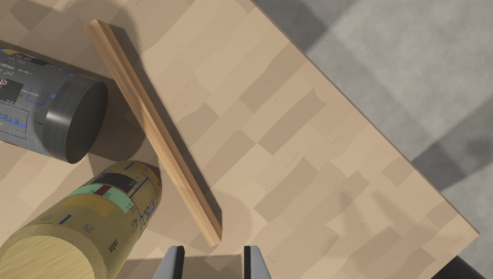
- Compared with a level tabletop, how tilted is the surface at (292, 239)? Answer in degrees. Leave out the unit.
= 0
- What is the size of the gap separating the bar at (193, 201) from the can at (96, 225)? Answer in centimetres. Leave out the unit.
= 1.5
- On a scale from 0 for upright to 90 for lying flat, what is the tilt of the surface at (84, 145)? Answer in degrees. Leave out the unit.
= 0
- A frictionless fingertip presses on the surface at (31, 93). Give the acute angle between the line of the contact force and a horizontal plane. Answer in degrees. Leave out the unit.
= 65
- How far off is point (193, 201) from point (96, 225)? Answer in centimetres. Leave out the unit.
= 10.3
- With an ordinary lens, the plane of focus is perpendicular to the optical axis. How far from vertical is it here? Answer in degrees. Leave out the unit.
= 80
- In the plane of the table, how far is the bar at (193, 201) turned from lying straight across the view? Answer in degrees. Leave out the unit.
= 63
